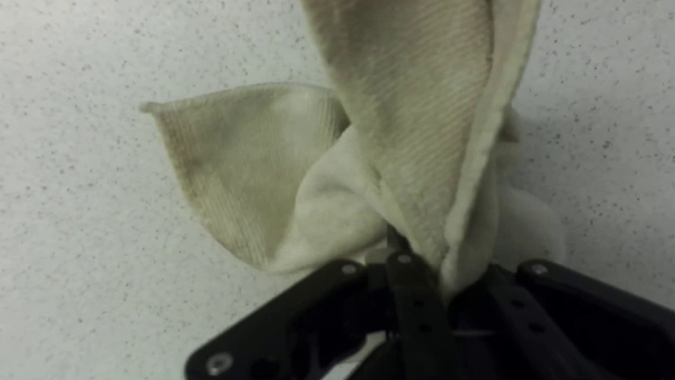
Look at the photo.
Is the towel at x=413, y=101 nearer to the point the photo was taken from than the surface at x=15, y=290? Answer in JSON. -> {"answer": true}
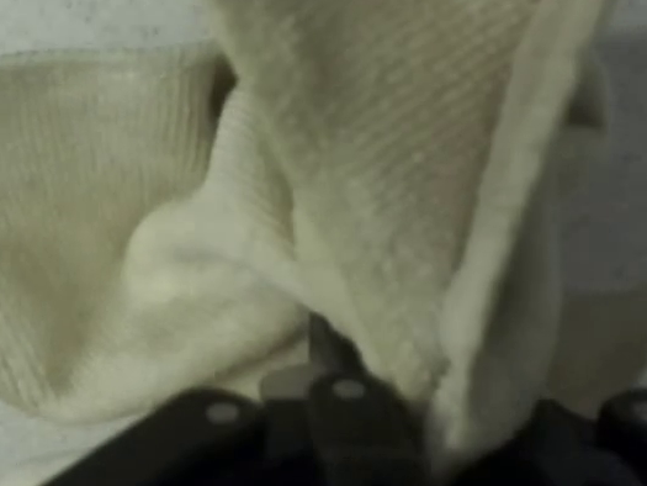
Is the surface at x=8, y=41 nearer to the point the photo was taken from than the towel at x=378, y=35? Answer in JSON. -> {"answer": false}
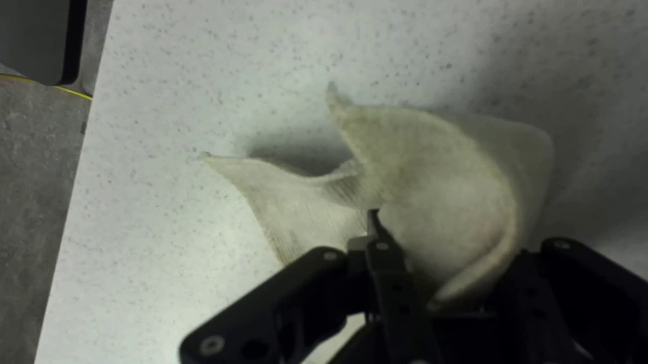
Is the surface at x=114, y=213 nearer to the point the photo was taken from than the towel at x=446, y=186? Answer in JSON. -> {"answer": false}
